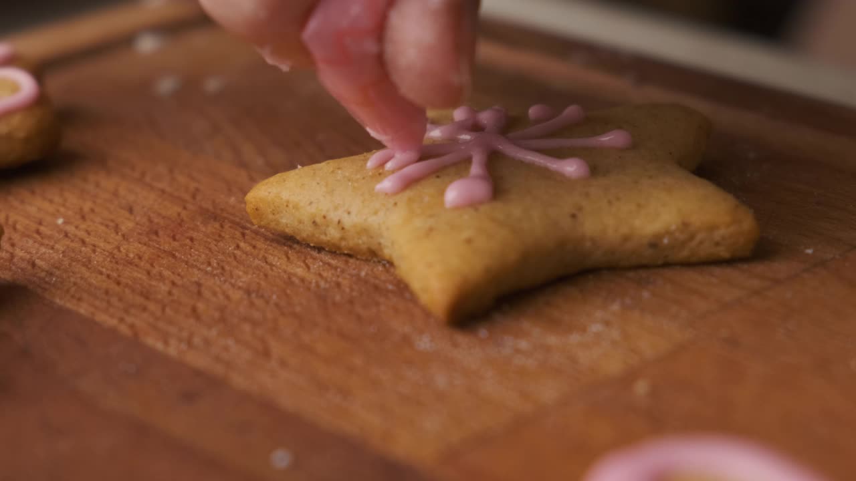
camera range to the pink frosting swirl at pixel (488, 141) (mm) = 255
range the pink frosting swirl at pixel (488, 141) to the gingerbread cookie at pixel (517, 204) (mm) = 20
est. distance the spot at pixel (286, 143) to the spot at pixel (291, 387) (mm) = 95
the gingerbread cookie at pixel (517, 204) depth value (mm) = 239
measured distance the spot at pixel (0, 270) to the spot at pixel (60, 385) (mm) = 40
